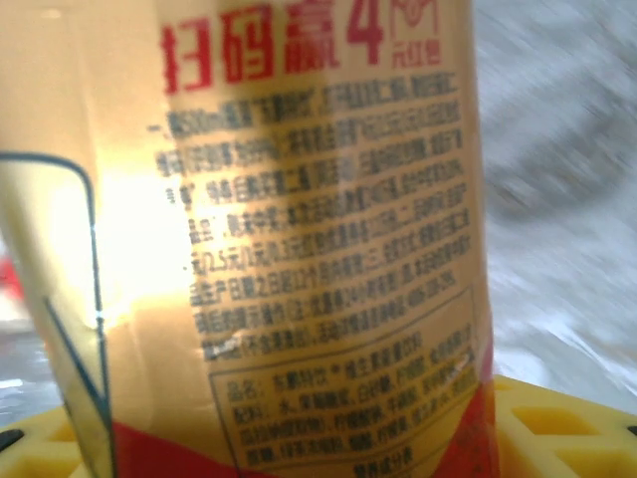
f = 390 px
the gold bottle at pixel (x=318, y=250) ↔ point (x=612, y=193) distance (centimeters): 24
point (x=131, y=89) ↔ point (x=558, y=172) distance (centimeters): 25
point (x=215, y=450) ↔ point (x=153, y=55) distance (centimeters): 5
